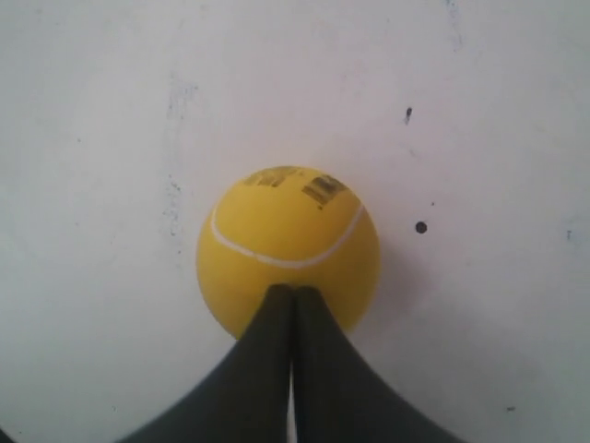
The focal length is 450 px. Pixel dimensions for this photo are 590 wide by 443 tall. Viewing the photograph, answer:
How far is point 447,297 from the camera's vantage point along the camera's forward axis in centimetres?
16.8

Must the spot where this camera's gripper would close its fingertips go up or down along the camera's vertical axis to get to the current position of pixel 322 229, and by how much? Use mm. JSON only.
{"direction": "up", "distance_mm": 24}

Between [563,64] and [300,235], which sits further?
[563,64]

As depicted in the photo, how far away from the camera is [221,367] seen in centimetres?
7.9

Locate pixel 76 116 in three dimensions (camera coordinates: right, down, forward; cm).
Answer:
(-8.8, -3.5, 18.5)

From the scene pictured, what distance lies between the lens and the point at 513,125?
0.528ft

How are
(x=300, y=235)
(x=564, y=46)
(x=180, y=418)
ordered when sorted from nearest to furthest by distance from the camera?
(x=180, y=418)
(x=300, y=235)
(x=564, y=46)

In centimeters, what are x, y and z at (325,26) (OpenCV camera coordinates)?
(1.2, -6.5, 16.8)

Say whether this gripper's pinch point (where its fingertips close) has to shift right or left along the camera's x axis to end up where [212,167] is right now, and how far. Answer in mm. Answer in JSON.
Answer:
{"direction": "left", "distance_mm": 31}

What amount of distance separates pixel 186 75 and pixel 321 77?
53 mm

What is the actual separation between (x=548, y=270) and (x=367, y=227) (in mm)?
75

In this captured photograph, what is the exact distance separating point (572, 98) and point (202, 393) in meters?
0.15

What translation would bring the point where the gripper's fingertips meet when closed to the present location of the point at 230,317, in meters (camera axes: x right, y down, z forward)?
(-0.018, 0.001, 0.009)

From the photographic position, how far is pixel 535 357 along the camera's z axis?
0.542 ft

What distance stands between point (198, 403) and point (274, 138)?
12.0 cm

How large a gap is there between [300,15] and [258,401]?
14.2 centimetres

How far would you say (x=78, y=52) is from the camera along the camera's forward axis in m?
0.18

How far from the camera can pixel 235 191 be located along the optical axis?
135 mm

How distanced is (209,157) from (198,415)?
0.13m

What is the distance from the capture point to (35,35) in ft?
0.61

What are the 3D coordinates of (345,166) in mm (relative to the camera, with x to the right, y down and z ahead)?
(19, -13, 171)

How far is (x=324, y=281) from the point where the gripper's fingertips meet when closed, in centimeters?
1.4

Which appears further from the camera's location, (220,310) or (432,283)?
(432,283)

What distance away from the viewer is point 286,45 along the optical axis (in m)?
0.17

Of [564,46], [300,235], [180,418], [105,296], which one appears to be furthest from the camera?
[105,296]

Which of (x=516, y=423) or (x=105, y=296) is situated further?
(x=105, y=296)

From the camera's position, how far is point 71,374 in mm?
193
